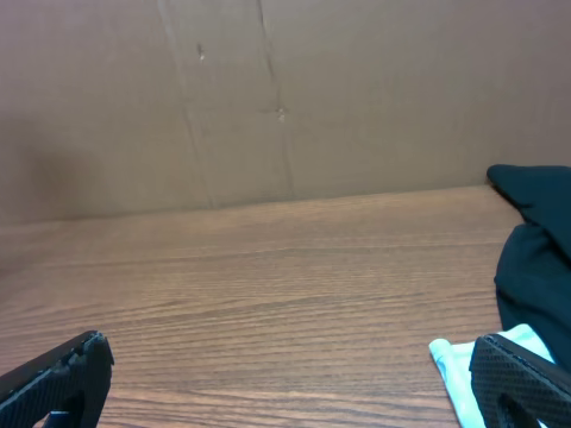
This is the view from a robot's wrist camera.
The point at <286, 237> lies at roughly 53.8 cm from the camera.
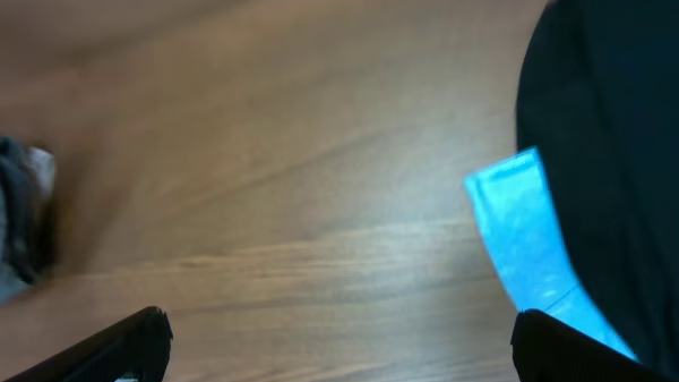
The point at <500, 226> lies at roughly 40.8 cm from the camera.
